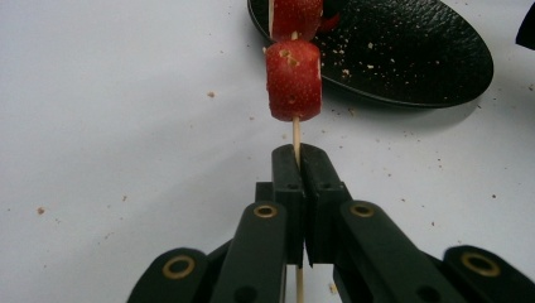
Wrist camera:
Estimate the distance from the camera to the black plate.
[a] 5 inches
[b] 9 inches
[b]
